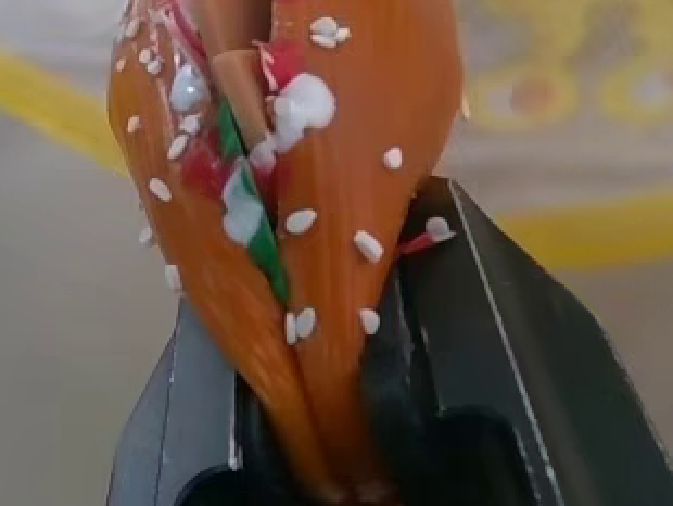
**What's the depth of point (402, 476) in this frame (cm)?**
6.5 centimetres

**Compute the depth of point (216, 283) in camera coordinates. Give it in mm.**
68 millimetres

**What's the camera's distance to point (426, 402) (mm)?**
65 millimetres

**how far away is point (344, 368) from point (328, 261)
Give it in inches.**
0.3 inches

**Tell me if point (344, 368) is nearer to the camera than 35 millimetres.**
No

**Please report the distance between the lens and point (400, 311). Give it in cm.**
7.0 centimetres

